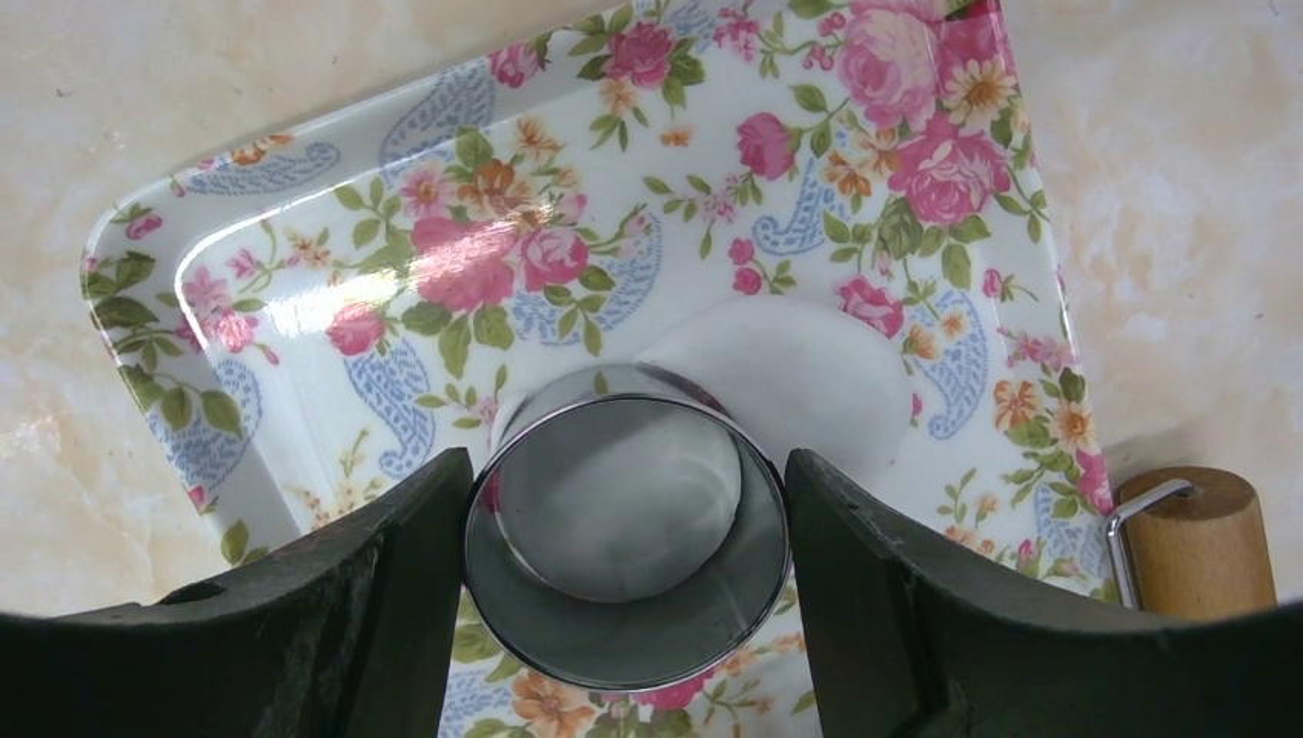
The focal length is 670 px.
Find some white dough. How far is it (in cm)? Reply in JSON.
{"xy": [802, 372], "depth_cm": 17.4}
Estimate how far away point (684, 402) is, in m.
0.145
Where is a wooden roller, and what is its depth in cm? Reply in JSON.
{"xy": [1196, 538], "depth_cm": 17.1}
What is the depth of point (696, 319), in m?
0.169
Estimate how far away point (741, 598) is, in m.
0.153
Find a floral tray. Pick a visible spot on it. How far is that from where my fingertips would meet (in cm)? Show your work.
Where the fingertips would meet: pixel (634, 465), depth ≈ 14.9 cm
Floral tray: pixel (698, 152), depth ≈ 16.2 cm
Ahead = object depth − fingertip depth = 16.2 − 14.9 = 1.3 cm
Right of the fingertips ≈ 1.5 cm
Down from the fingertips ≈ -7.4 cm
Total distance = √(ahead² + right² + down²) = √(1.3² + 1.5² + (-7.4)²) = 7.7 cm
